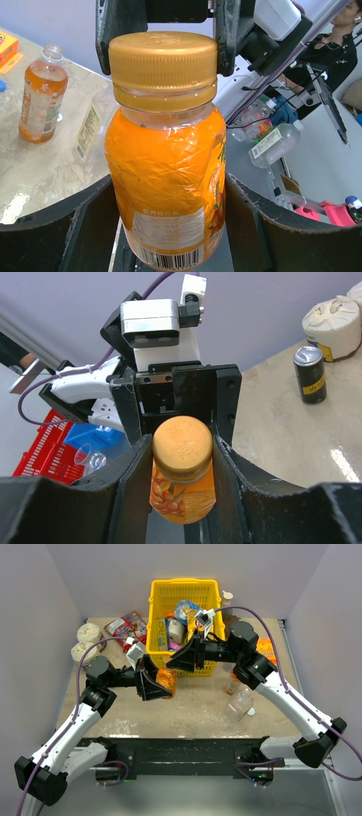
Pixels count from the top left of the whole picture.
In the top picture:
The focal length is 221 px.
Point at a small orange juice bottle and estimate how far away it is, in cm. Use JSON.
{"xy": [164, 171], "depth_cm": 8.1}
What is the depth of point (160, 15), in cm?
14.1
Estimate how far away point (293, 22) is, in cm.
37.7
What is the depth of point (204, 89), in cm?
7.8
